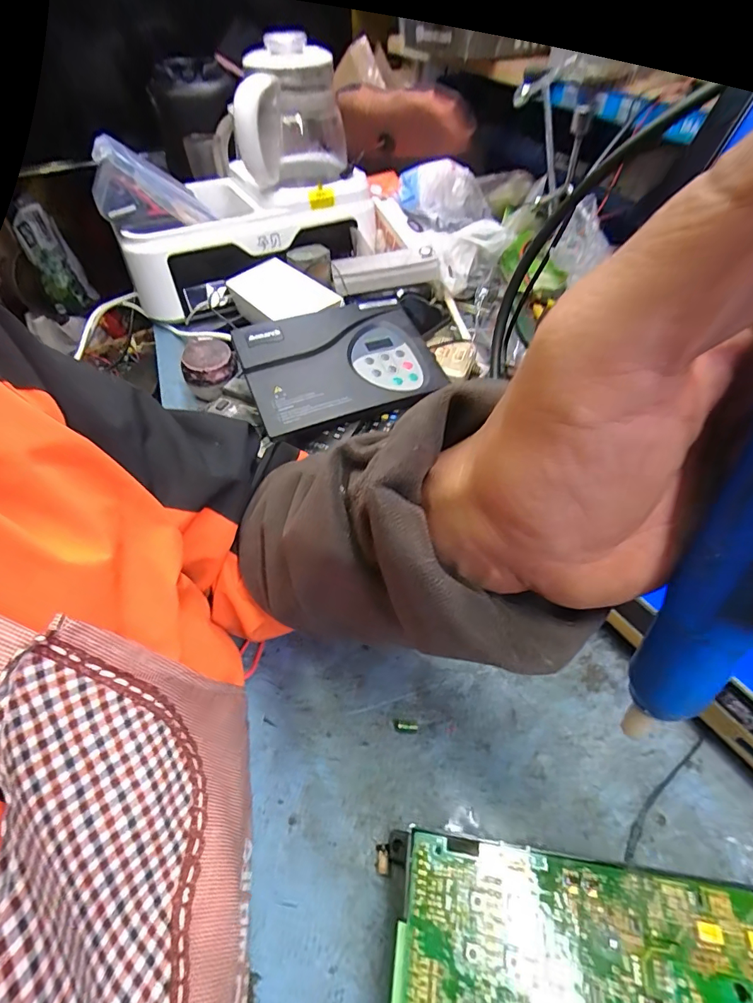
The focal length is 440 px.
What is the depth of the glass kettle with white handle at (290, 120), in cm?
56.7
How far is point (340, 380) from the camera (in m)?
0.46
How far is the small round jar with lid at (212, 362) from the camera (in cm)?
52.9
